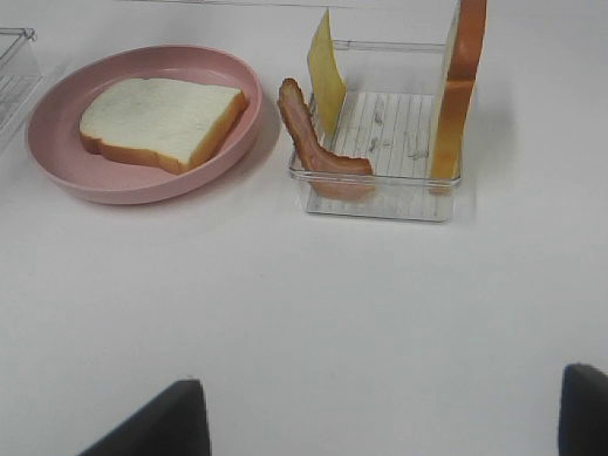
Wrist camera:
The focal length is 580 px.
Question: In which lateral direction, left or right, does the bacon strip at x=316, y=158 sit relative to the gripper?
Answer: left

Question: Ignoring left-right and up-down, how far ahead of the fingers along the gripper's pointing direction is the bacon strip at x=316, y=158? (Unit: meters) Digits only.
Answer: 0.358

